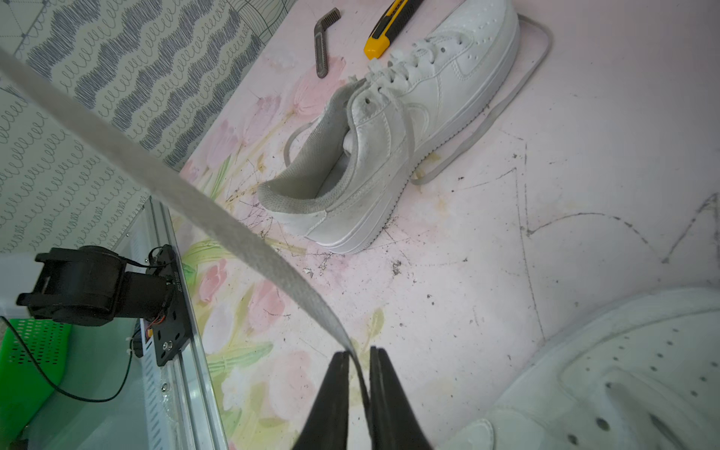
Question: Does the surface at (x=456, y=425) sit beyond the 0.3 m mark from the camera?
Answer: no

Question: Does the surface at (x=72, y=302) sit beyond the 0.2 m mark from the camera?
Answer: yes

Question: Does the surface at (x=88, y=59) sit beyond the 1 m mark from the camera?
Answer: no

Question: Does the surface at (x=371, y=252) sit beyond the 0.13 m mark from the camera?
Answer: yes

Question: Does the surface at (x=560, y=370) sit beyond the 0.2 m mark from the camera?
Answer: no

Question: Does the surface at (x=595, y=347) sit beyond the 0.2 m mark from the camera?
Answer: no

